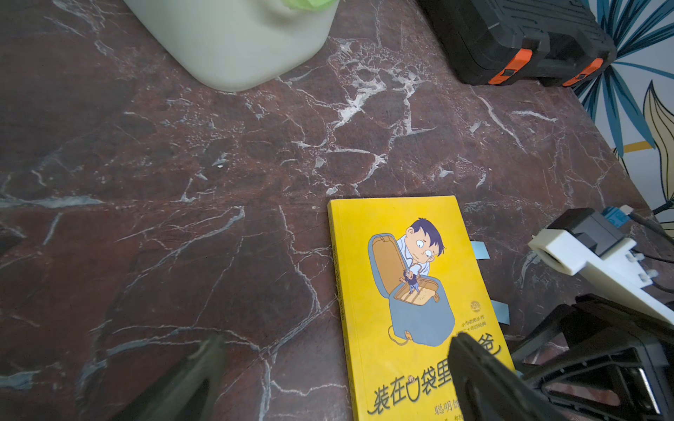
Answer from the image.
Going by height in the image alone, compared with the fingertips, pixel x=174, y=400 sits lower.
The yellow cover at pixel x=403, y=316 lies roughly 129 mm from the fingertips.
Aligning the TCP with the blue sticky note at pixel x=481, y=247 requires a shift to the right.
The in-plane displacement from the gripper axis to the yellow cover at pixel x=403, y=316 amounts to 59 mm right and 82 mm down.
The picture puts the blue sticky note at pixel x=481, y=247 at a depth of 279 mm.
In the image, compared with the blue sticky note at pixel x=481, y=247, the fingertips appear lower.
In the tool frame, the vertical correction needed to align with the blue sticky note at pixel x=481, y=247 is 76 mm down.
